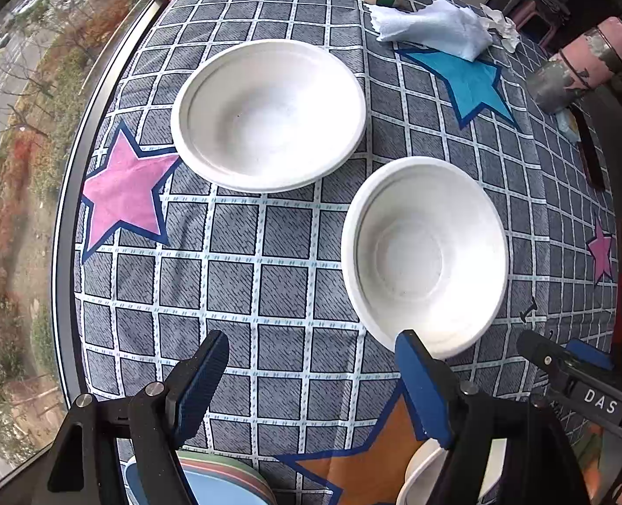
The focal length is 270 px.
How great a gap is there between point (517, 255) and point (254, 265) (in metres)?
0.244

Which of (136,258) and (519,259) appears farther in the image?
(519,259)

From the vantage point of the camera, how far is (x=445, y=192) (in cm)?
17.2

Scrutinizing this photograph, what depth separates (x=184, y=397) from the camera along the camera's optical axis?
6.6 cm

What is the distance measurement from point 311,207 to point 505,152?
0.727ft

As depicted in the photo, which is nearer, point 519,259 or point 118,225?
point 118,225

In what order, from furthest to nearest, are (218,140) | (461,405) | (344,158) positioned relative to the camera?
(218,140)
(344,158)
(461,405)

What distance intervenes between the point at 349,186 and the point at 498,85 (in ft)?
0.871

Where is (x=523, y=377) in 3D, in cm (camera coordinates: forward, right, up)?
(19.3, 22.4, -12.9)

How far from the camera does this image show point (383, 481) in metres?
0.178

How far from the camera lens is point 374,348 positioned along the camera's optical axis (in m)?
0.187

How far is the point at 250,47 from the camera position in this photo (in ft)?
0.507

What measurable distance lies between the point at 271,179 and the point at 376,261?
95mm

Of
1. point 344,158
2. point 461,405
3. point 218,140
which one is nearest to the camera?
point 461,405

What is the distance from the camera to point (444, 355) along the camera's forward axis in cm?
14.6

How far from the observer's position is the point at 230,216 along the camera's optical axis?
18.7cm

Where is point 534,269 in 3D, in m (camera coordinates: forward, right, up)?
(0.206, 0.231, -0.015)

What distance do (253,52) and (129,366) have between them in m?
0.262

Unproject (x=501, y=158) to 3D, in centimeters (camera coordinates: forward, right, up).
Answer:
(21.6, 19.7, 10.0)

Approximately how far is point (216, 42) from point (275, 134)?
0.435 ft

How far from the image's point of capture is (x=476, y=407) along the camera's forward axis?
0.058m

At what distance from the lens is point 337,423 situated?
0.595ft

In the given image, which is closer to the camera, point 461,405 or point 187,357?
point 461,405
